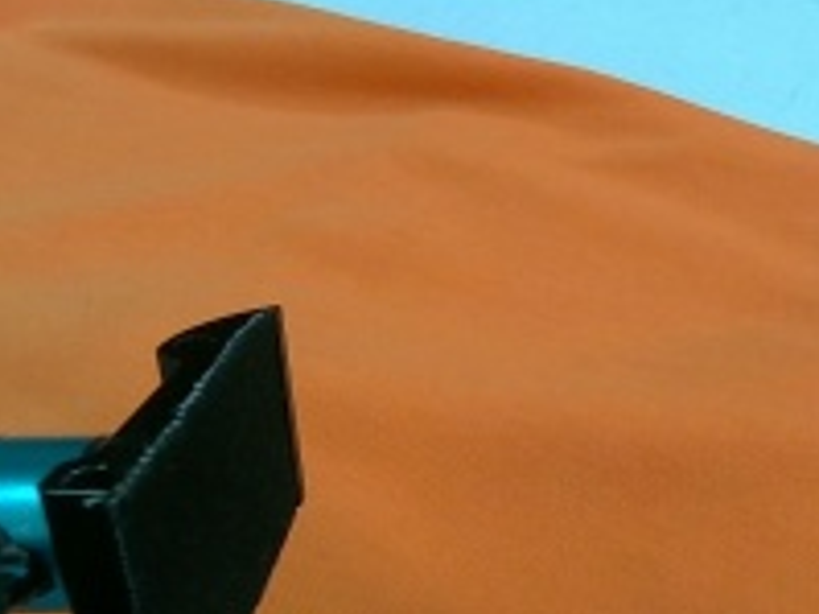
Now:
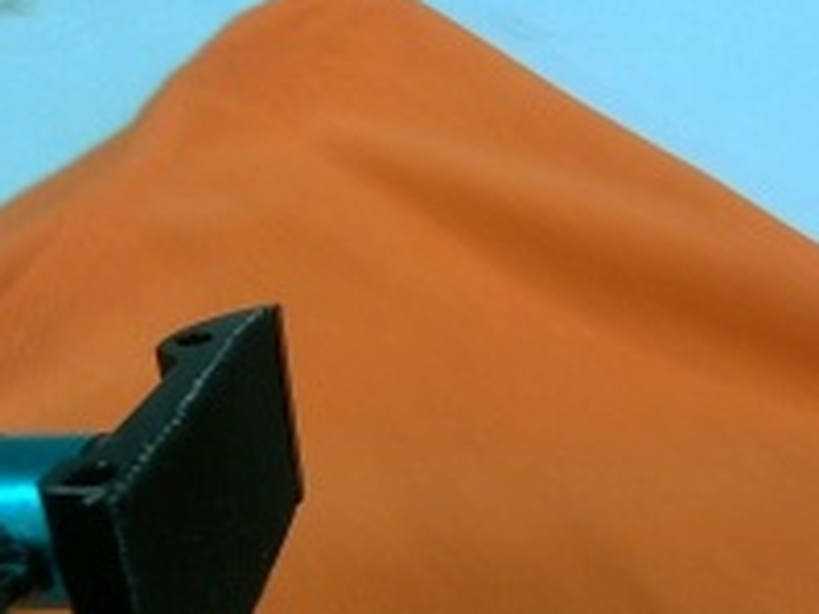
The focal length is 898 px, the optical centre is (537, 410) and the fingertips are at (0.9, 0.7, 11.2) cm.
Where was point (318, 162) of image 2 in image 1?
[58, 51]
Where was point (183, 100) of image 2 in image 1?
out of view
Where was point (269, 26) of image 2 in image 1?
out of view
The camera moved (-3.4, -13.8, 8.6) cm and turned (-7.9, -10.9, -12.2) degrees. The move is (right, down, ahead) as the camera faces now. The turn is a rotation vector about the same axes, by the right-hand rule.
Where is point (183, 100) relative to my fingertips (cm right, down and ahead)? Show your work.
In image 1: out of view, so can't triangulate
Depth by eye ~ 24.7 cm
Right of the camera = (x - centre x) * depth / focal length = (183 - 537) * 24.7 / 898 = -9.7 cm
Down from the camera = (y - centre y) * depth / focal length = (100 - 410) * 24.7 / 898 = -8.5 cm
Offset = (right, down, depth) - fingertips = (-9.7, -8.5, 24.7) - (0.9, 0.7, 11.2) = (-10.6, -9.2, 13.5) cm
Is that point where the fingertips would close? no
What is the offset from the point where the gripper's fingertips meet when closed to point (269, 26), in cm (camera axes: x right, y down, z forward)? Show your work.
In image 1: out of view, so can't triangulate
Depth by eye ~ 26.1 cm
Right of the camera = (x - centre x) * depth / focal length = (269 - 537) * 26.1 / 898 = -7.8 cm
Down from the camera = (y - centre y) * depth / focal length = (26 - 410) * 26.1 / 898 = -11.2 cm
Offset = (right, down, depth) - fingertips = (-7.8, -11.2, 26.1) - (0.9, 0.7, 11.2) = (-8.7, -11.9, 14.9) cm
Is that point where the fingertips would close? no
